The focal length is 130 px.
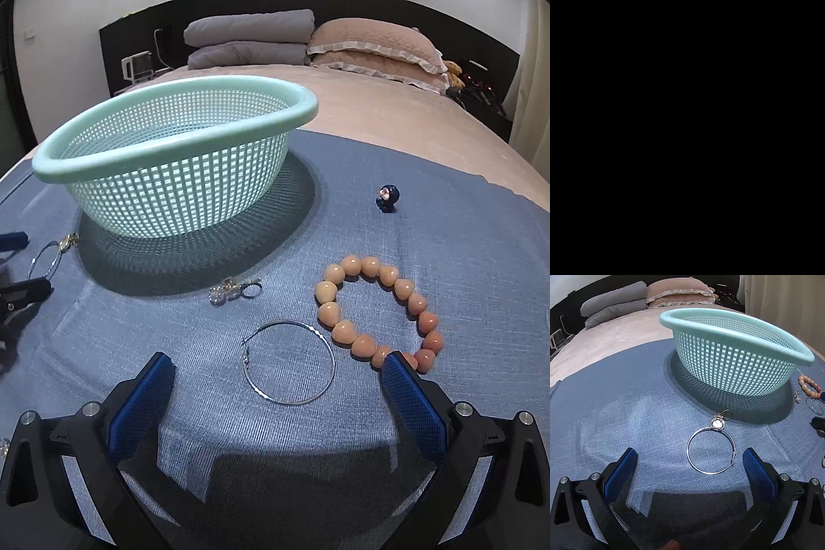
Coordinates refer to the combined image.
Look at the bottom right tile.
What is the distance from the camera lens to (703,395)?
14.2 centimetres

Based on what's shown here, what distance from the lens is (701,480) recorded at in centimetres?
8.7

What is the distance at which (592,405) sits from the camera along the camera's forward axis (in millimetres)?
135

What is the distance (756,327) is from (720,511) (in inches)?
11.35

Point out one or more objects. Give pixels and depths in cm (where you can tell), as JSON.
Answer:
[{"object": "mint-green perforated plastic basket", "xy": [733, 359], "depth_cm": 9.8}, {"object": "large thin silver hoop earring", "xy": [711, 450]}, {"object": "blue woven cloth", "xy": [604, 412], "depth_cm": 12.7}, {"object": "small round silver pendant", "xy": [717, 423], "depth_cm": 12.0}]

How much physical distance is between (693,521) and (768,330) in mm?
297

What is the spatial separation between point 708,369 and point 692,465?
8.9cm

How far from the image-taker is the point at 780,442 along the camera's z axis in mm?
104

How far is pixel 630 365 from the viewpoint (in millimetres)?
185

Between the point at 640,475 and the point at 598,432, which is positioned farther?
the point at 598,432

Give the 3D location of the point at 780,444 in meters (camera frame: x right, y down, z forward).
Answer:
(0.094, 0.033, 0.103)

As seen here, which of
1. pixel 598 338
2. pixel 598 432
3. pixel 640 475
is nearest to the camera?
pixel 640 475

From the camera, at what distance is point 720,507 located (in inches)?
2.91

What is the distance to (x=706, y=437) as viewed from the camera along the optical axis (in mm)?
111

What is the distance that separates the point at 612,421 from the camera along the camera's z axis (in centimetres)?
12.0

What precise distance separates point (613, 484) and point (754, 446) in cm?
11.5

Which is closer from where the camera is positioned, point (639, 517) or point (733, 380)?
point (639, 517)

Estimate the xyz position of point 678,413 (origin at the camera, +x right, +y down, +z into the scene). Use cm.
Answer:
(-0.9, 0.1, 12.7)
